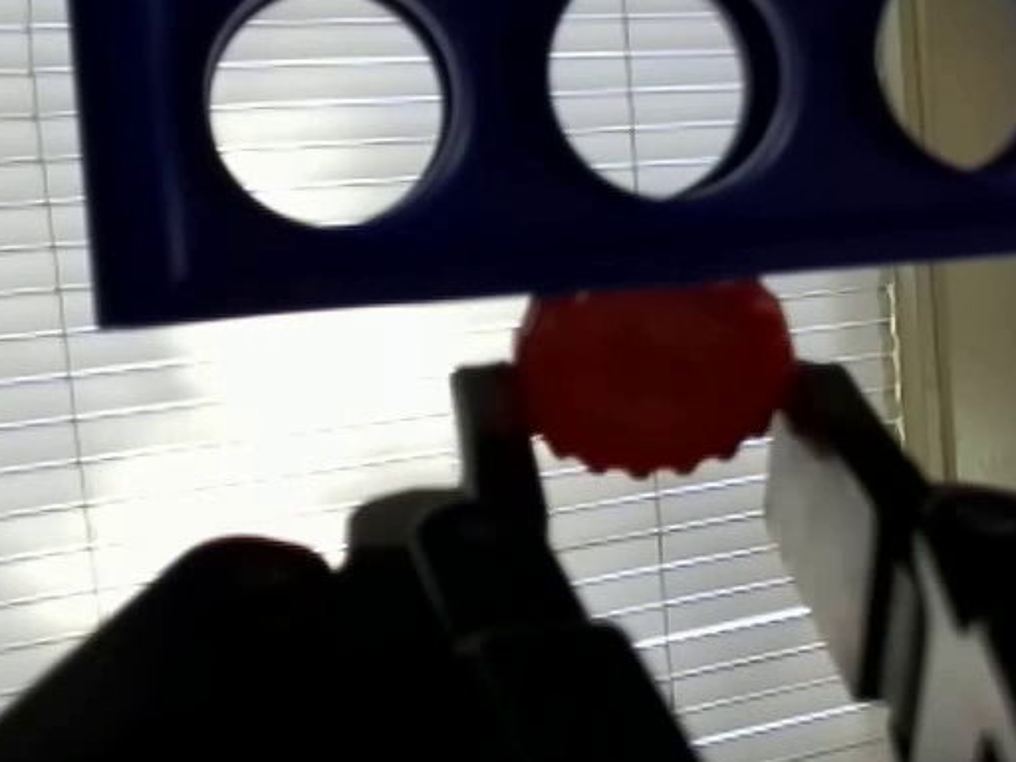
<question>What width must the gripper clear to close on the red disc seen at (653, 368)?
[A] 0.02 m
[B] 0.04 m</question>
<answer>A</answer>
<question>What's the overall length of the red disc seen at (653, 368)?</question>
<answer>0.03 m</answer>
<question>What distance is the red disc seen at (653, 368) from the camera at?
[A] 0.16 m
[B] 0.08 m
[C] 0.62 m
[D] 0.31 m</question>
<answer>A</answer>
